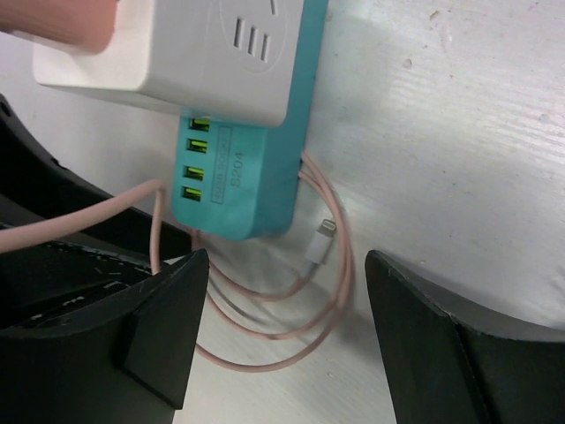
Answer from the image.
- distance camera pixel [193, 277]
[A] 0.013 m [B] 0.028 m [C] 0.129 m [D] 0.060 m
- [C] 0.129 m
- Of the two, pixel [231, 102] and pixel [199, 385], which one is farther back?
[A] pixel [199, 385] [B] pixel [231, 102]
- [A] pixel [199, 385]
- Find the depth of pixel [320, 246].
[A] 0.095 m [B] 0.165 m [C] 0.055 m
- [B] 0.165 m
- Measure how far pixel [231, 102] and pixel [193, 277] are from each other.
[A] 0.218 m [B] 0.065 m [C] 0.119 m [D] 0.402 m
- [B] 0.065 m
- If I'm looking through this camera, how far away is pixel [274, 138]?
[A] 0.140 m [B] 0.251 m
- [A] 0.140 m
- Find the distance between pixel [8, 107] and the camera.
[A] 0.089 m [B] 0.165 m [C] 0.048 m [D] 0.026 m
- [B] 0.165 m
